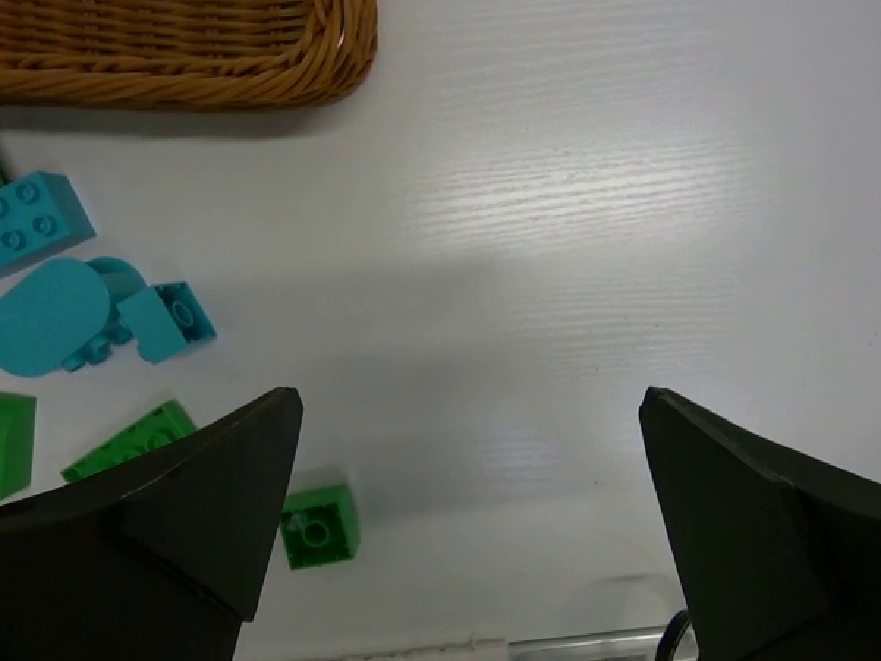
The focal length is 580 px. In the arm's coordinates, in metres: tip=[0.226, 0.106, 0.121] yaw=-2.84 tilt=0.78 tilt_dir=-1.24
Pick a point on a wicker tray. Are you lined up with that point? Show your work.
Wicker tray: pixel (98, 31)
Spot straight below the gripper: (479, 337)
Offset right in the picture ≈ -0.175 m
Offset up in the picture ≈ 0.144 m
Picture right, in the arm's axes = (cos(yaw), sin(yaw)) = (cos(-2.84), sin(-2.84)) = (-0.955, -0.297)
Picture up, in the arm's axes = (-sin(yaw), cos(yaw)) = (0.297, -0.955)
Move = offset right × picture right + offset up × picture up = -0.175 × (-0.955, -0.297) + 0.144 × (0.297, -0.955) = (0.210, -0.086) m
Goal = tip + move = (0.226, 0.106) + (0.210, -0.086) = (0.436, 0.020) m
Distance to move = √(0.210² + (-0.086)²) = 0.227 m
Lined up (within 0.02 m)? 0.227 ≥ 0.02, so no
